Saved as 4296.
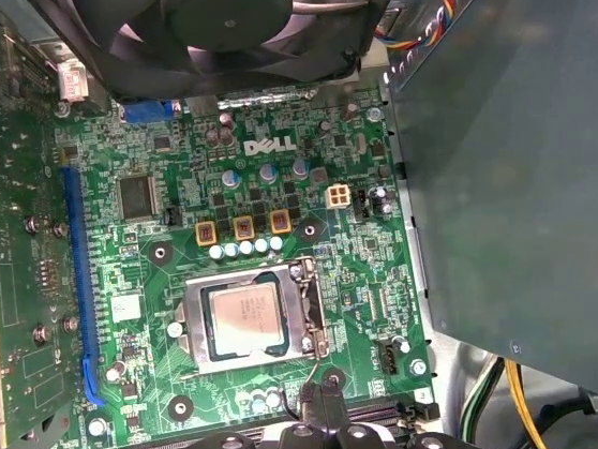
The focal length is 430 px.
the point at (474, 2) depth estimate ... 14.7 centimeters
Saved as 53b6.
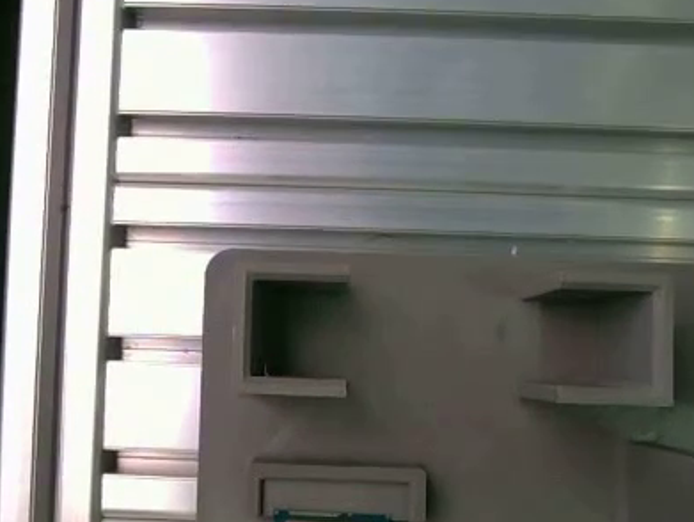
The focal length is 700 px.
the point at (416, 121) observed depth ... 25.8 centimeters
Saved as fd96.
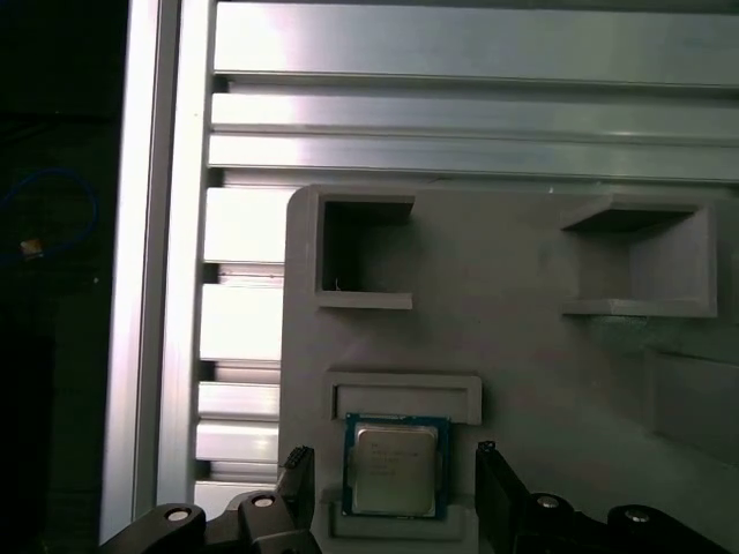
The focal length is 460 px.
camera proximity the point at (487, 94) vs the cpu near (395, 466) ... The cpu near (395, 466)
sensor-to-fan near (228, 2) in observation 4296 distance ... 11.4 centimeters
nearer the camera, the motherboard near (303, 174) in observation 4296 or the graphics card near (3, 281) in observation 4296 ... The graphics card
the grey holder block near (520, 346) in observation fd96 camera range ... 17.7 centimeters
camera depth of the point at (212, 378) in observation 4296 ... 20.6 centimeters
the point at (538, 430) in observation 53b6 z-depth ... 23.9 centimeters
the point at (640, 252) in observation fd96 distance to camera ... 16.8 centimeters
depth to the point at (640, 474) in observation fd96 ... 17.5 centimeters
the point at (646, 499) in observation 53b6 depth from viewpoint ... 22.3 centimeters
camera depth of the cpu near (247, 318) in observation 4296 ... 20.5 centimeters
